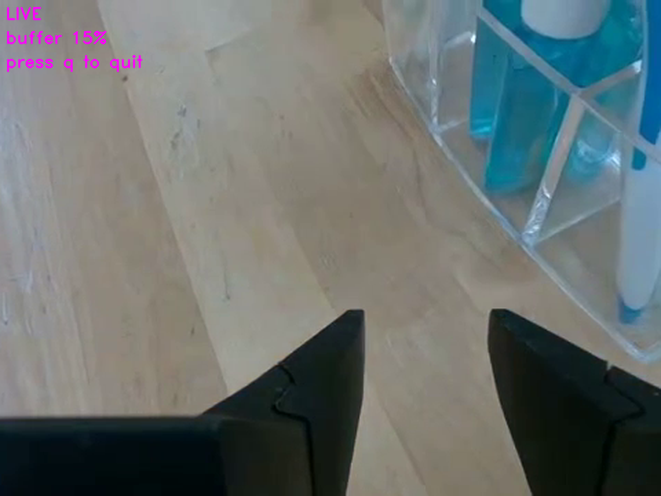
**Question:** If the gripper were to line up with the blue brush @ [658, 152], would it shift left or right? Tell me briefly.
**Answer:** The answer is right.

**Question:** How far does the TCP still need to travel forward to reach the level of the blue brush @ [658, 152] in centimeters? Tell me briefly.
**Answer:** 1.3 centimetres ahead.

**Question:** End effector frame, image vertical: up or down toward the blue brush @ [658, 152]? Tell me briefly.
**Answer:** Up.

